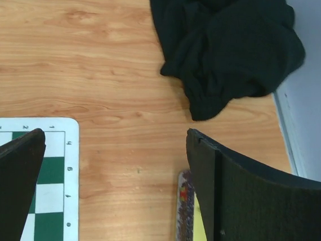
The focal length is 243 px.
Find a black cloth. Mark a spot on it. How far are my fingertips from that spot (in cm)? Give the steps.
Where the fingertips would meet: pixel (114, 136), depth ≈ 14.9 cm
Black cloth: pixel (226, 32), depth ≈ 34.6 cm
Forward = object depth − fingertip depth = 34.6 − 14.9 = 19.7 cm
Right of the fingertips ≈ 15.2 cm
Down from the fingertips ≈ -12.2 cm
Total distance = √(forward² + right² + down²) = √(19.7² + 15.2² + (-12.2)²) = 27.7 cm
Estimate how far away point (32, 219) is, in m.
0.317
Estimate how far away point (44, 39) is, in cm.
40.2
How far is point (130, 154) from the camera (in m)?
0.369
